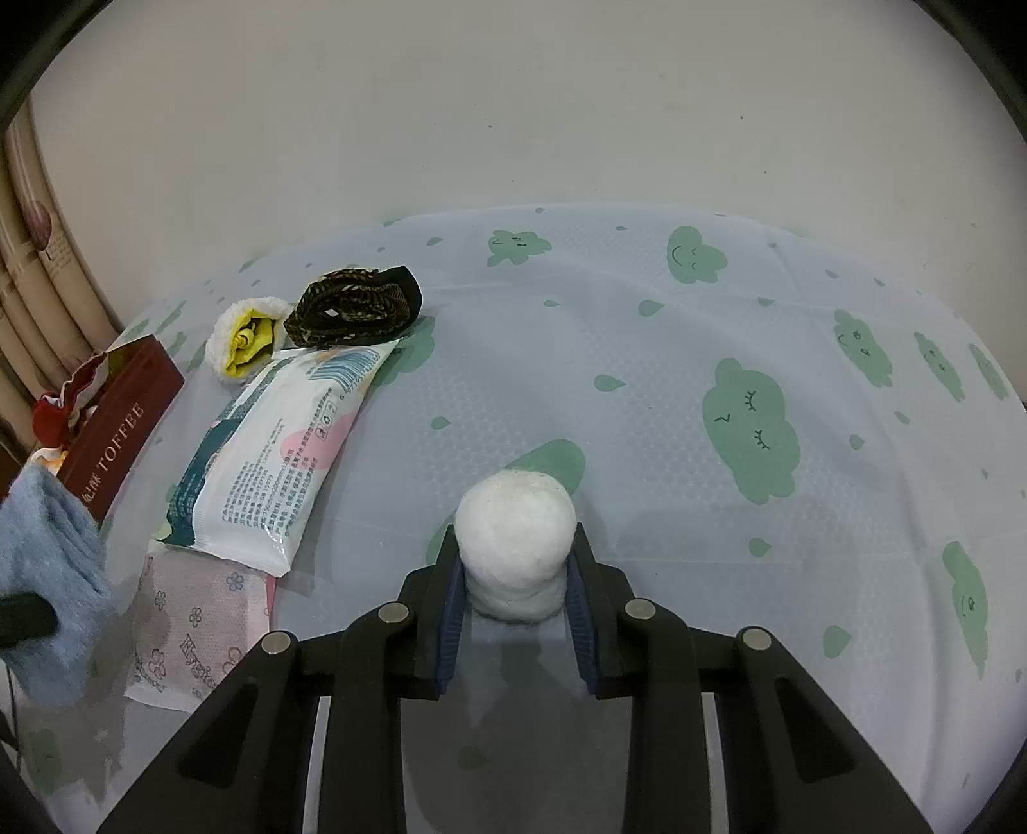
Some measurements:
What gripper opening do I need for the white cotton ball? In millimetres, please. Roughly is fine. 29
